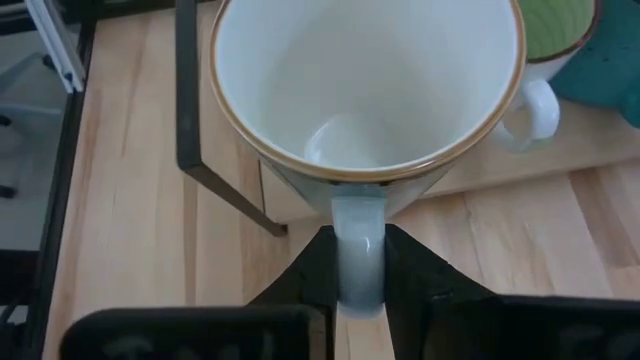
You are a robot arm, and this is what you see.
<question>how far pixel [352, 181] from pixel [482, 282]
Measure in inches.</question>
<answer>about 10 inches</answer>
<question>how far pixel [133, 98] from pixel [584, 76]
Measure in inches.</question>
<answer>about 17 inches</answer>
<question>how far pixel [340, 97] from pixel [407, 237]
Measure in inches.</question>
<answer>about 3 inches</answer>
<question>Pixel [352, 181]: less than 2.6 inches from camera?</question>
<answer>no</answer>
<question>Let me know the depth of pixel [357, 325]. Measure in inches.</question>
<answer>about 11 inches</answer>
